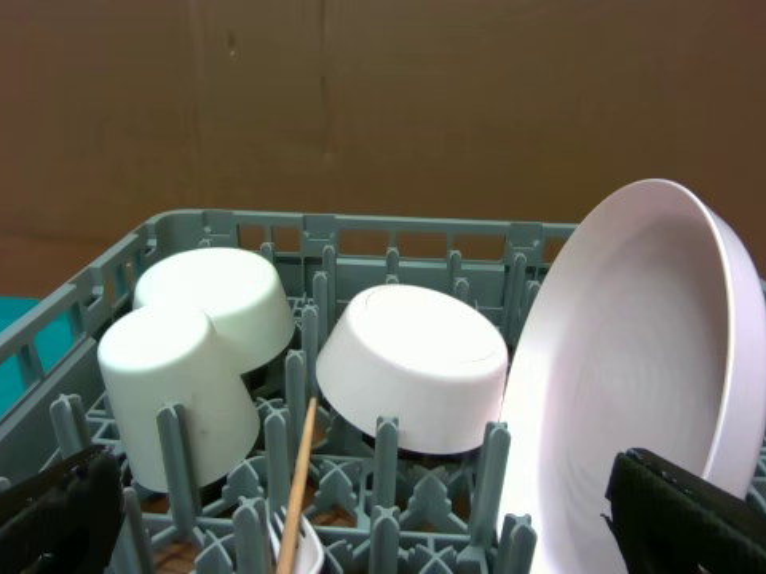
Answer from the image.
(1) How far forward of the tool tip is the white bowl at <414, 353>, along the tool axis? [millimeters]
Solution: ~166mm
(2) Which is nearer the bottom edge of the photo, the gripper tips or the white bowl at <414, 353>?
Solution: The gripper tips
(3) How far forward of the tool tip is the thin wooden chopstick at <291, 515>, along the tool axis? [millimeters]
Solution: ~105mm
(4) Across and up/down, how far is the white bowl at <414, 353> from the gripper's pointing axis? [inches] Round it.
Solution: 1in right / 3in down
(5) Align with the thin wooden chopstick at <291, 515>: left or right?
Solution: Left
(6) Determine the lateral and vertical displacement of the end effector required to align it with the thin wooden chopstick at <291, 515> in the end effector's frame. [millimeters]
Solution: 36mm left / 129mm down
